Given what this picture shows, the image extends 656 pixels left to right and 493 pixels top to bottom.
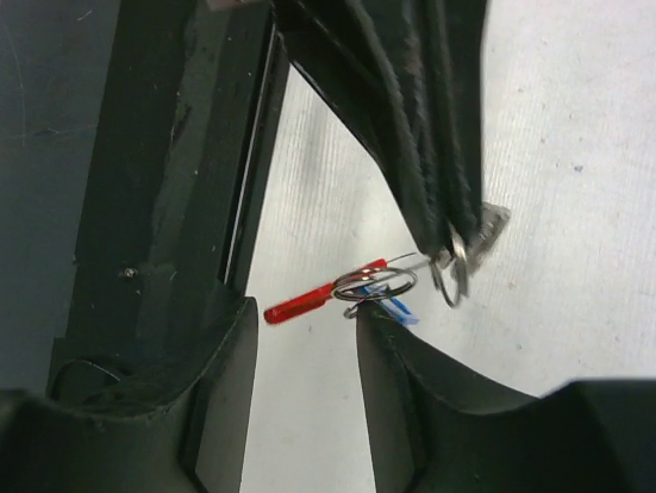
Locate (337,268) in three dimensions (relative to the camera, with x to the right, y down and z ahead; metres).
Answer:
(0.007, 0.017, 0.357)

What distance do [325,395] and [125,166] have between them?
24.9 cm

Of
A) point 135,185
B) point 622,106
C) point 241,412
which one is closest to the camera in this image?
point 241,412

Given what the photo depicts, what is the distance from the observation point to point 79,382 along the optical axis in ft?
1.267

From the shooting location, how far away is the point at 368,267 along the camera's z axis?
343 mm

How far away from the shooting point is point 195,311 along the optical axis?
0.376m

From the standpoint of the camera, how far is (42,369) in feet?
1.300

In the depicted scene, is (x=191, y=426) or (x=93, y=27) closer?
(x=191, y=426)

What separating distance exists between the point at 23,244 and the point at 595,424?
47.0cm

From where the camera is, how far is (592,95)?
1.086 ft

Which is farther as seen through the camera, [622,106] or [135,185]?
[135,185]

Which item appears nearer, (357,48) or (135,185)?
(357,48)

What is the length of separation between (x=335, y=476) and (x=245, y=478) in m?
0.071

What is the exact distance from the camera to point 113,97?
0.392 m

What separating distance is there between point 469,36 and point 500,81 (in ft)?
0.927

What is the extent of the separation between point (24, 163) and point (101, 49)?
4.82 inches

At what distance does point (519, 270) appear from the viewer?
335mm

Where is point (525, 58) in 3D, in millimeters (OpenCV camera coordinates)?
(142, -134, 339)

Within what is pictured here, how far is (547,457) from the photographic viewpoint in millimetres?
38

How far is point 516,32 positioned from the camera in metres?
0.341

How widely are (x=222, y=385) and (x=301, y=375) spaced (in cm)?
27.6

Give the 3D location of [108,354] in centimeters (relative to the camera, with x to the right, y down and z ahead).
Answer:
(-18.3, 9.0, 38.5)

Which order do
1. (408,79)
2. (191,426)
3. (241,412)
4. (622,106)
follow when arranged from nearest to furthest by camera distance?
1. (191,426)
2. (408,79)
3. (241,412)
4. (622,106)
